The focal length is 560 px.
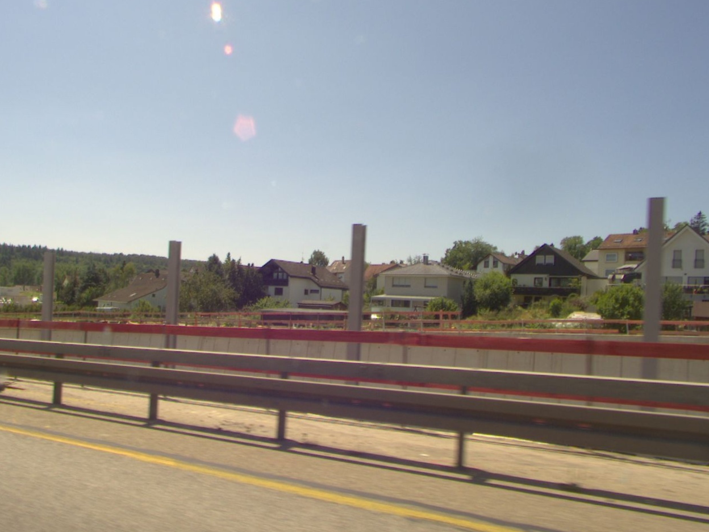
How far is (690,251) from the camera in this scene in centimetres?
7214

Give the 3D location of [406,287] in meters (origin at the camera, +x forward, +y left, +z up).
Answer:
(80.79, -7.08, -3.08)

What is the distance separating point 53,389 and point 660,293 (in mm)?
9962

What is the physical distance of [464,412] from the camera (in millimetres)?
30949

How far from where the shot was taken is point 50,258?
612 inches

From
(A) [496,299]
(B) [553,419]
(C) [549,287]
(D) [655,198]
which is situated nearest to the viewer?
(D) [655,198]

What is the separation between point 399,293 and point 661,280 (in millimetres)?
72186

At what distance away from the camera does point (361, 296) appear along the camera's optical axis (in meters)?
11.3

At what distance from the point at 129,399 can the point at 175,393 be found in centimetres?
240

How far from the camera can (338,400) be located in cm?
3403

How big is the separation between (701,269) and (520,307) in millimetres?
20236

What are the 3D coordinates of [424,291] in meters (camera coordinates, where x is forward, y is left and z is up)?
(79.24, -9.42, -3.49)

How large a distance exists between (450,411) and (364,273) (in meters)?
21.8

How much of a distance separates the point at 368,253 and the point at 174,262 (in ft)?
16.7

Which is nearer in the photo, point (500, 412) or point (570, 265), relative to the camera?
point (500, 412)

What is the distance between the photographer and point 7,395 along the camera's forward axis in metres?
8.26

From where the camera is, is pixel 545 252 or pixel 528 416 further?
pixel 545 252

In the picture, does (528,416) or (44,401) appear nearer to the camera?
(44,401)

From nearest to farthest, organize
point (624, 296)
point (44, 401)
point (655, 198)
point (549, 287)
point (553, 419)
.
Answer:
1. point (44, 401)
2. point (655, 198)
3. point (553, 419)
4. point (624, 296)
5. point (549, 287)

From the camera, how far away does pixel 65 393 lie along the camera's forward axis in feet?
28.1

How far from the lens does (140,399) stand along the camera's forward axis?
8325mm

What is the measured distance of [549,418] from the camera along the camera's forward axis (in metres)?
29.2

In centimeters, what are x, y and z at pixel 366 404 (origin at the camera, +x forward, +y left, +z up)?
(3327, -66, -794)
